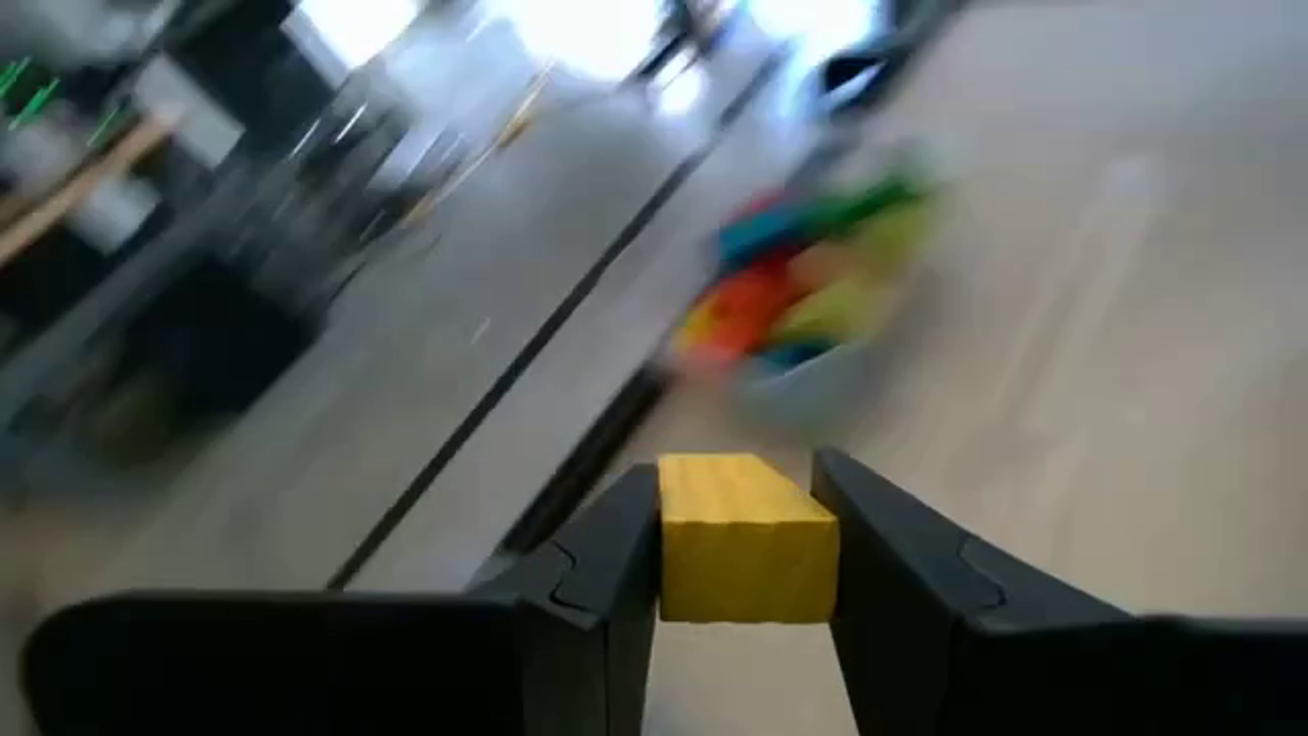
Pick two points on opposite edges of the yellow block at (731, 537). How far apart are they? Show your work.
Physical size ≈ 2.3 cm
Opposite edges: (663, 537), (838, 537)
Size in pixels = 838 - 663 = 175 px
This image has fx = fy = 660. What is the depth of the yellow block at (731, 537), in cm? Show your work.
Distance from the camera = focal length × physical size / size in pixels = 660 × 2.3 / 175 = 8.7 cm
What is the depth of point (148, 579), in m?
2.16
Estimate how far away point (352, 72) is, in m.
2.92
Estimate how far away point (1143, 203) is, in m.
0.39
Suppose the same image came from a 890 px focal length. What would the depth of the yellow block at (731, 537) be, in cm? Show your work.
Distance from the camera = focal length × physical size / size in pixels = 890 × 2.3 / 175 = 11.7 cm
